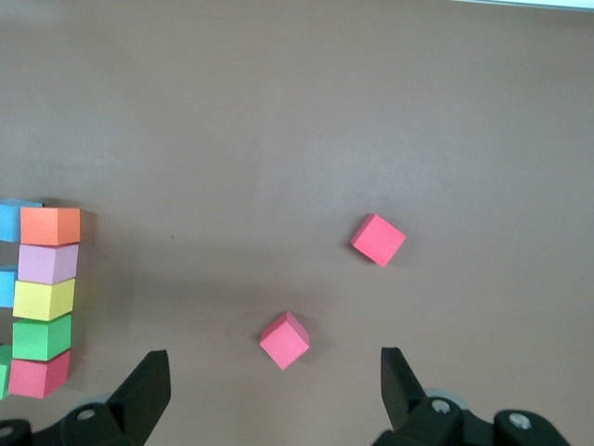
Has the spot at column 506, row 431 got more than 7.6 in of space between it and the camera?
No.
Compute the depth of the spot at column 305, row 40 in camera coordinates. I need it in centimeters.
Approx. 61.1 cm.
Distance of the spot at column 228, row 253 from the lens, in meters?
Approx. 0.636 m.
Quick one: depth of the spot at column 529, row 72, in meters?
Approx. 0.601 m.
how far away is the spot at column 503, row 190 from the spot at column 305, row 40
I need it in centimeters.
Approx. 42.6 cm.
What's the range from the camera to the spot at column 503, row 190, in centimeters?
Approx. 61.4 cm.
